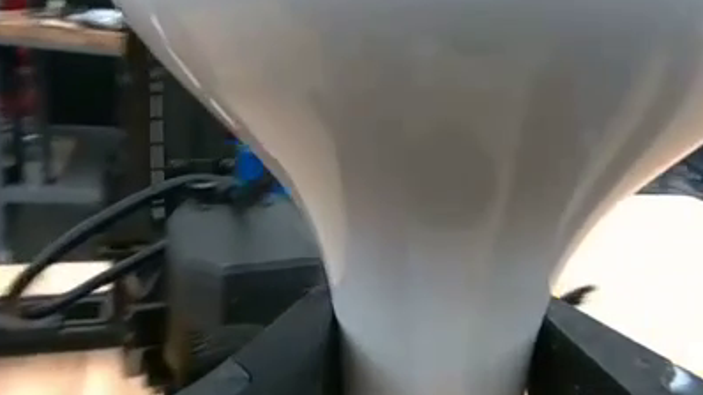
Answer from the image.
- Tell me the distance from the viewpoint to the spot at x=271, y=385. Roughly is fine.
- 7 centimetres
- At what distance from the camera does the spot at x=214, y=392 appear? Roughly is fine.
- 7 centimetres
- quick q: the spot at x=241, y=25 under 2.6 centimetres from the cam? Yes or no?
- No
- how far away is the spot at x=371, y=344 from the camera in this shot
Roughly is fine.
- 8 centimetres
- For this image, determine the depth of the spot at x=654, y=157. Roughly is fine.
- 7 centimetres
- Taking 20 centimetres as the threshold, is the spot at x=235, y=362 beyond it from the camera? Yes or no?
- No
